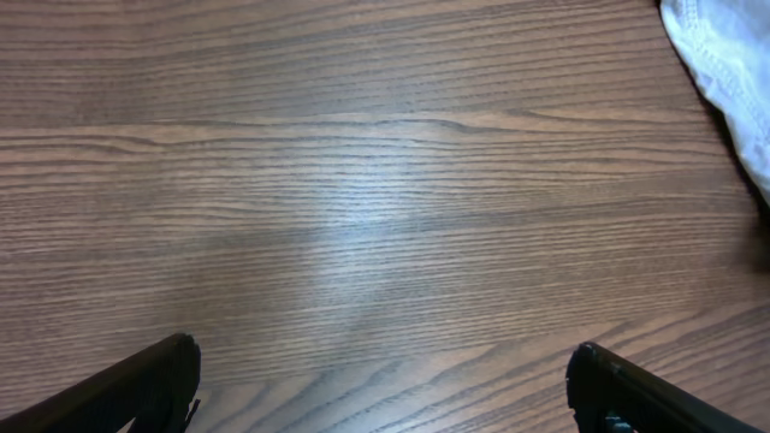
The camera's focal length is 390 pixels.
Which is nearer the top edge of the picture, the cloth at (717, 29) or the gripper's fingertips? the cloth at (717, 29)
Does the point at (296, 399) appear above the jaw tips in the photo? no
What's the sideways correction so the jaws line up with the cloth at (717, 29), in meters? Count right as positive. +0.282
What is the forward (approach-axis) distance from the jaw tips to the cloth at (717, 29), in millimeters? 297
